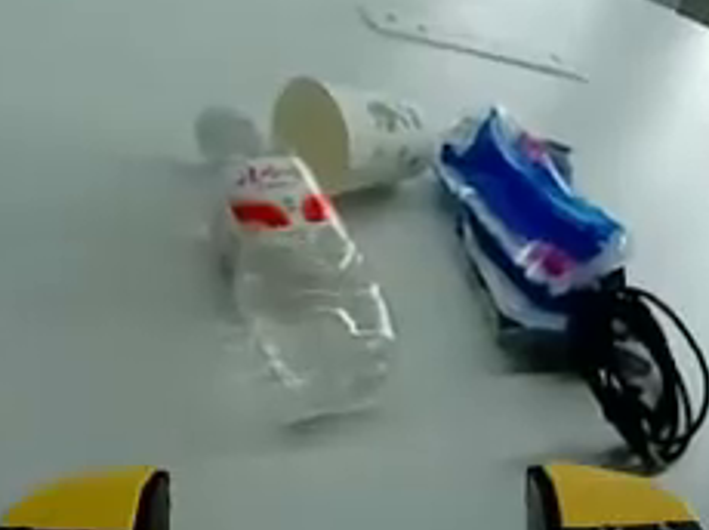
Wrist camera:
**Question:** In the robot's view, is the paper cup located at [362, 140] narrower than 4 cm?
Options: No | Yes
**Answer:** No

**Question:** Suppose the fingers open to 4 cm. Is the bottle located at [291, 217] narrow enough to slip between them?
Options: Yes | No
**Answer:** No

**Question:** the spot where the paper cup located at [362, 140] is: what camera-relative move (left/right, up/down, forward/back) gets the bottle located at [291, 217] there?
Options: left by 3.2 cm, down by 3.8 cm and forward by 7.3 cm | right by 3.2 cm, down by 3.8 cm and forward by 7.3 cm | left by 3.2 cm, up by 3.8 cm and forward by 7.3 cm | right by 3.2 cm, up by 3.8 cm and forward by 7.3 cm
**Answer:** right by 3.2 cm, up by 3.8 cm and forward by 7.3 cm

